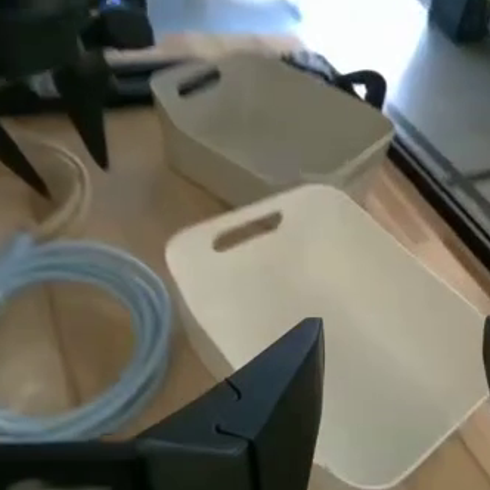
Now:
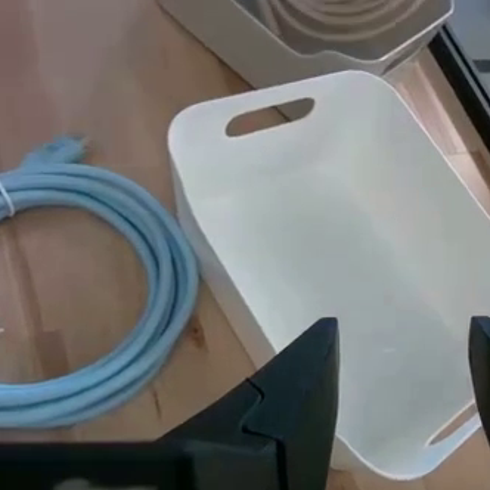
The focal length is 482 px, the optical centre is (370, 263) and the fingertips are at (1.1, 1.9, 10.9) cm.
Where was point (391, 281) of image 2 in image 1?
[370, 348]
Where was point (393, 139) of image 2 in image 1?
[353, 236]
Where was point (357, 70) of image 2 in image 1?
[315, 183]
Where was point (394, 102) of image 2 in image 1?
[349, 205]
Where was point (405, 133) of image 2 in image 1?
[362, 230]
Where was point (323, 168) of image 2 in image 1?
[301, 268]
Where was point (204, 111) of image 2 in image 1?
[191, 233]
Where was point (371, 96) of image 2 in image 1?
[329, 203]
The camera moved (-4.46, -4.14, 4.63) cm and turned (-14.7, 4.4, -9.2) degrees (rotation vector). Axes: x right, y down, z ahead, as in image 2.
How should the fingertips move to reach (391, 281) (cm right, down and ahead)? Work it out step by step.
Same point in image 1: (370, 348)
Lens distortion: small
Without the rotation = (370, 348) rotated by (14.7, -4.4, 9.2) degrees = (329, 220)
Disparity in x = 329 - 391 = -62 px
Pixels from centre = 329 - 370 = -41 px
Depth = (focal length × move right - pixels from centre × move ahead) / disparity = (482 × (-4.46) - (-41) × 4.63) / (-62) = (-2149.72 - (-189.83)) / (-62) = -1959.89 / (-62) = 31.6 cm
Right of the camera = (x - centre x) × depth / focal length = (391 - 370) × 31.6 / 482 = 1.4 cm
Down from the camera = (y - centre y) × depth / focal length = (281 - 263) × 31.6 / 482 = 1.2 cm
From the fingertips = (right, down, depth) - fingertips = (1.4, 1.2, 31.6) - (1.1, 1.9, 10.9) = (0.3, -0.7, 20.7) cm
Between the fingers? no
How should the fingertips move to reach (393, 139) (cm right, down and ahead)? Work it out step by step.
Same point in image 1: (353, 236)
Lens distortion: small
Without the rotation = (353, 236) rotated by (14.7, -4.4, 9.2) degrees = (329, 102)
Disparity in x = 329 - 393 = -64 px
Pixels from centre = 329 - 370 = -41 px
Depth = (focal length × move right - pixels from centre × move ahead) / disparity = (482 × (-4.46) - (-41) × 4.63) / (-64) = (-2149.72 - (-189.83)) / (-64) = -1959.89 / (-64) = 30.6 cm
Right of the camera = (x - centre x) × depth / focal length = (393 - 370) × 30.6 / 482 = 1.5 cm
Down from the camera = (y - centre y) × depth / focal length = (139 - 263) × 30.6 / 482 = -7.9 cm
From the fingertips = (right, down, depth) - fingertips = (1.5, -7.9, 30.6) - (1.1, 1.9, 10.9) = (0.4, -9.8, 19.7) cm
Between the fingers? no
